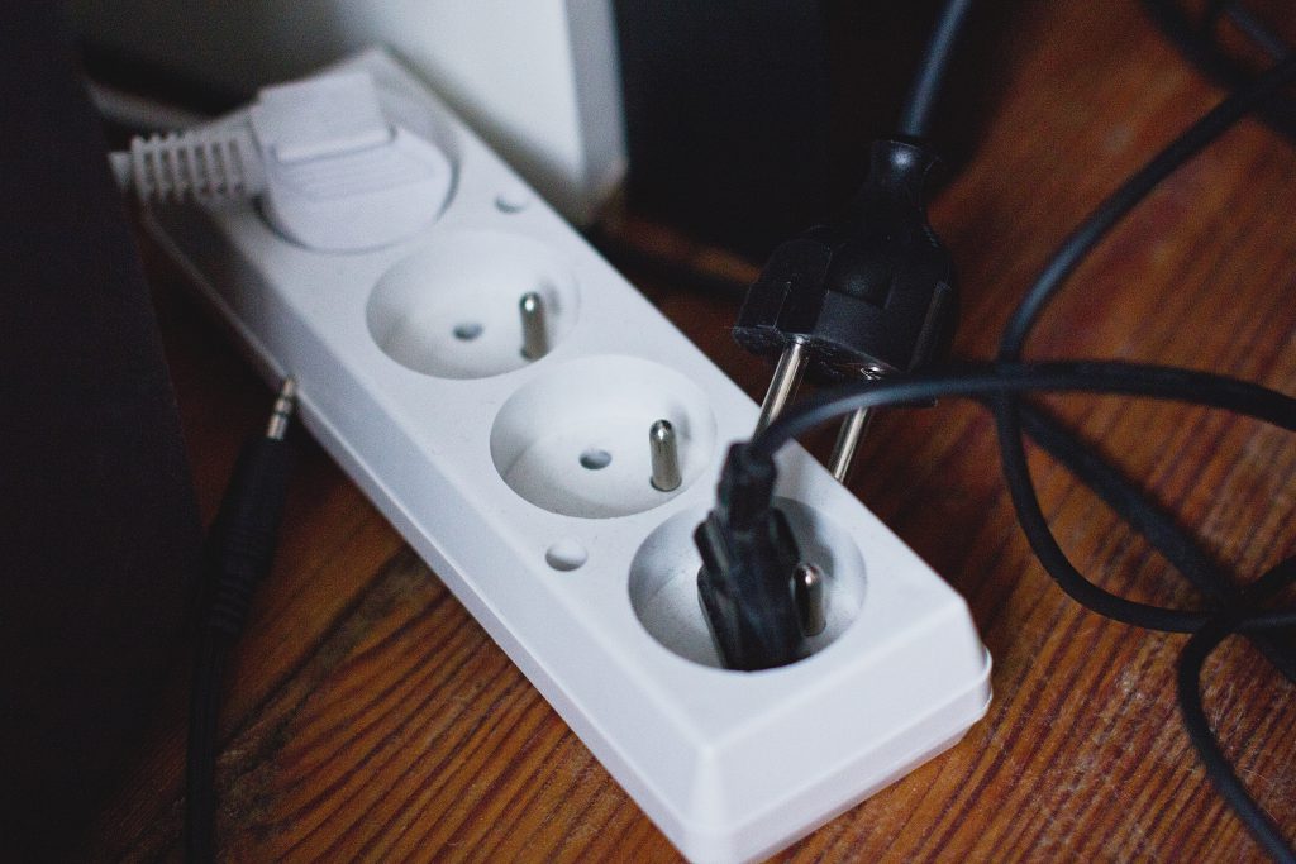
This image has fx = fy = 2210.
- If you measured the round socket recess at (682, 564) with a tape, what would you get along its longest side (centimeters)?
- around 3.8 centimeters
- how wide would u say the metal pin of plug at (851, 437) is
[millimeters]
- around 4 millimeters
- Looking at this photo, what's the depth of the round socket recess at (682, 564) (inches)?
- around 14.2 inches
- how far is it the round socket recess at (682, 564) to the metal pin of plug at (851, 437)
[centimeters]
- around 3.5 centimeters
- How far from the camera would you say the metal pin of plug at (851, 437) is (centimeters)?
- around 36.2 centimeters
